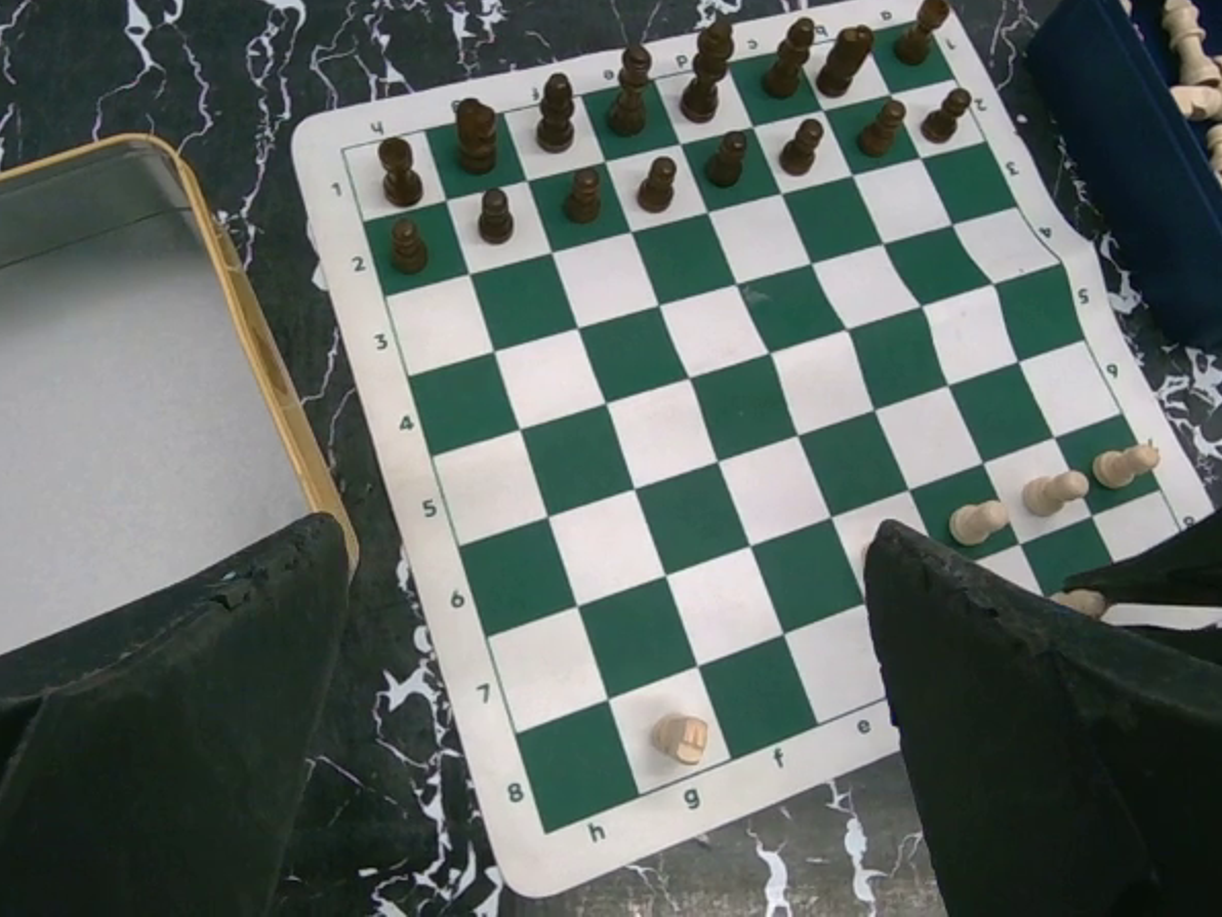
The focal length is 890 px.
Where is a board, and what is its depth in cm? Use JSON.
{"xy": [776, 364], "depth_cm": 38.2}
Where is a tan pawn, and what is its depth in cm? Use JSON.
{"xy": [1124, 464], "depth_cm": 37.1}
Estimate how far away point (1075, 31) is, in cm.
41.4
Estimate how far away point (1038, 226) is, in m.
0.417
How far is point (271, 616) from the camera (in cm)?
11.6
